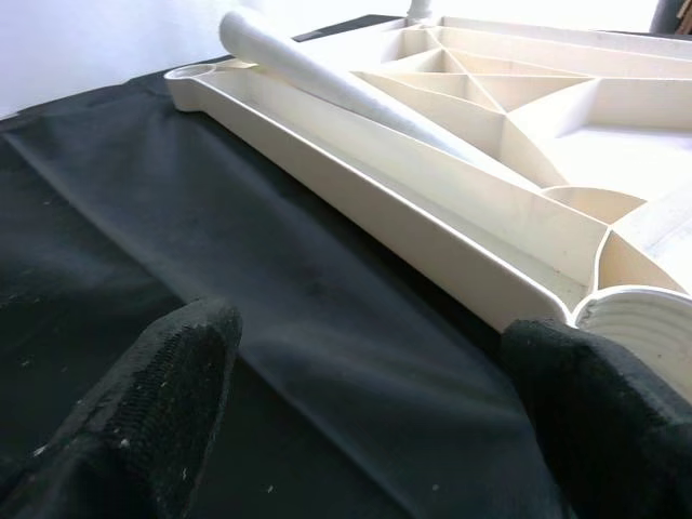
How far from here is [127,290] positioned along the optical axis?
0.869ft

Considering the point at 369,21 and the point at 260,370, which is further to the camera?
the point at 369,21

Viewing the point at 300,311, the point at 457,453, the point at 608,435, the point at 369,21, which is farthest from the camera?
the point at 369,21

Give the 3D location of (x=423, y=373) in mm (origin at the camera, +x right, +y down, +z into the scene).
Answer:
(33, 51, 196)

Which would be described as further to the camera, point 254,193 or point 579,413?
point 254,193

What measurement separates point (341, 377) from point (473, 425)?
6.0 cm

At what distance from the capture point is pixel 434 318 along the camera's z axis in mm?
218

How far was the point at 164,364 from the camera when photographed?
0.068m

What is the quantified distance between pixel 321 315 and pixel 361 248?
54mm

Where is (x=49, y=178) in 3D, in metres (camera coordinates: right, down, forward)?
(-0.260, -0.070, 0.379)

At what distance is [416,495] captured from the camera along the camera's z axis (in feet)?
0.515

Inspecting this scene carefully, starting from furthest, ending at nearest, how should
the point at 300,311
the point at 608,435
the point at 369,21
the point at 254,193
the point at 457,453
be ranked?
the point at 369,21 > the point at 254,193 > the point at 300,311 > the point at 457,453 > the point at 608,435

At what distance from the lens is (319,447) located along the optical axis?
0.175 meters

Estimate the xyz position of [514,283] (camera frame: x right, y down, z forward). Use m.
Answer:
(0.062, 0.009, 0.166)

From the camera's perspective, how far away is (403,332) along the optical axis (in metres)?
0.215

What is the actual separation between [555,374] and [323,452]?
4.67 inches

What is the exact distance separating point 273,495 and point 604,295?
13.7 centimetres

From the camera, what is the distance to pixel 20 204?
1.147 ft

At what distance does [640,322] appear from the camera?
14.9 cm

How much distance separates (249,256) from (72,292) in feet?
0.355

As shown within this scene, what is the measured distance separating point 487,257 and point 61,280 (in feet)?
0.852

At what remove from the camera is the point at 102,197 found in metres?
0.353
